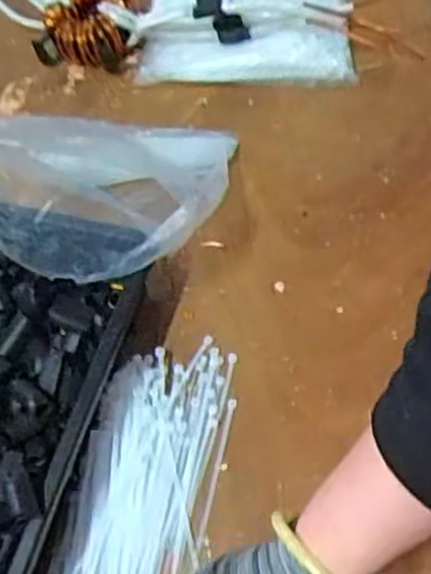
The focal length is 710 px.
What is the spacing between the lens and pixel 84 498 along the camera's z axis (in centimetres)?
49.2

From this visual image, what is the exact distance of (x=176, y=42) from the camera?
682mm

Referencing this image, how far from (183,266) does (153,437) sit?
160 mm

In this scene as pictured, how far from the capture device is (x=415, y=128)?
2.121 feet

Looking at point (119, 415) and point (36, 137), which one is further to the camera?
point (36, 137)

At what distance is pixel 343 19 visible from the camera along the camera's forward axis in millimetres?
652

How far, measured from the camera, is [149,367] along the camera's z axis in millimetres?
537

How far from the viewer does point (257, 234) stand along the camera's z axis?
0.605 m

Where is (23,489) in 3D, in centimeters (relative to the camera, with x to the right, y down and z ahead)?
(-11.8, 12.5, 43.5)

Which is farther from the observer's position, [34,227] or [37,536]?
[34,227]

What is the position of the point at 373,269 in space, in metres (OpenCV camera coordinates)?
(0.131, -0.014, 0.582)

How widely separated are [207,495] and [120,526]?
0.210 ft

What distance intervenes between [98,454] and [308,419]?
0.510 feet

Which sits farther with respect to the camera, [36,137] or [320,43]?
[320,43]

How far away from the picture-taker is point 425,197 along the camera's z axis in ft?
2.016

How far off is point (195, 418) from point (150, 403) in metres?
0.035

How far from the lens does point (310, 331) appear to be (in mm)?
560

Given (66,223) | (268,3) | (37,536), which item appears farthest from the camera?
(268,3)

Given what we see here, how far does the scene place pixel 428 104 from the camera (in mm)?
667

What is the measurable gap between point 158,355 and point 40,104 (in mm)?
300

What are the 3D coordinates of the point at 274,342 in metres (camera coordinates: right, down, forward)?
(0.047, 0.044, 0.558)

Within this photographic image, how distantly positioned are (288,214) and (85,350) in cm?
21.9

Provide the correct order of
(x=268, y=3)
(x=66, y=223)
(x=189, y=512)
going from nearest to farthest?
(x=189, y=512) < (x=66, y=223) < (x=268, y=3)
